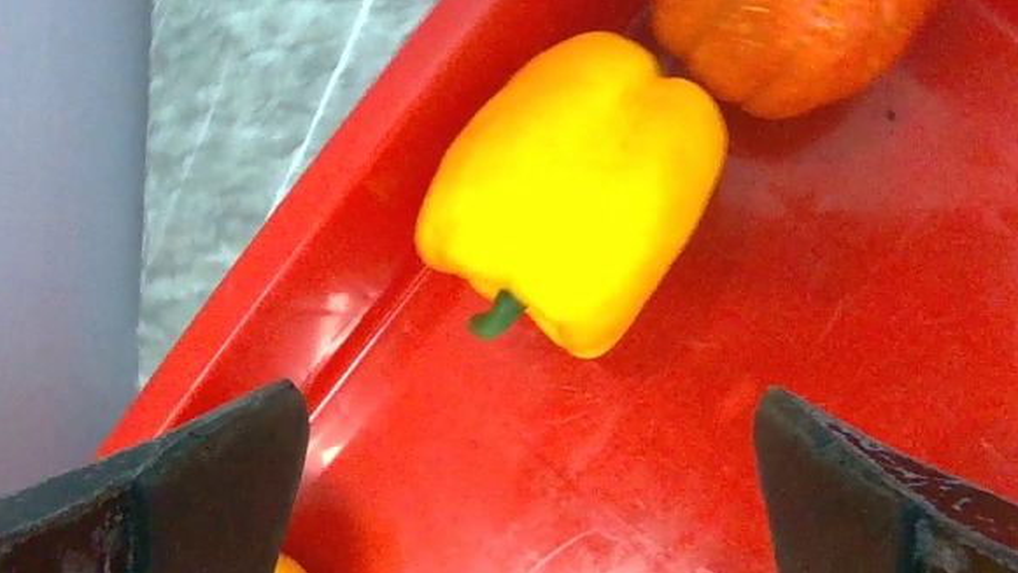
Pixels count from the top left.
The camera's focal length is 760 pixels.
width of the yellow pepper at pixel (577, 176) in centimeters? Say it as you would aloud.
Six centimetres.
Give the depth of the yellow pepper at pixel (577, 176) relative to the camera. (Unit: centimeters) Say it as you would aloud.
Nineteen centimetres.
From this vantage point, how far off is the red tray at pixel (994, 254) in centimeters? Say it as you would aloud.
Twenty-three centimetres.
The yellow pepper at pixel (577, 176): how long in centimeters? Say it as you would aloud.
Nine centimetres.
